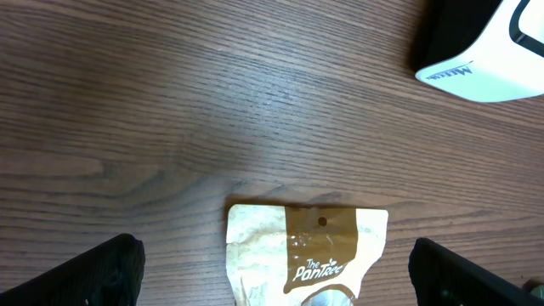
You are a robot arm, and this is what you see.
camera to the tan snack pouch distance pls
Roughly is fine.
8in.
Would you need to slide right to line up with the tan snack pouch? Yes or no?
Yes.
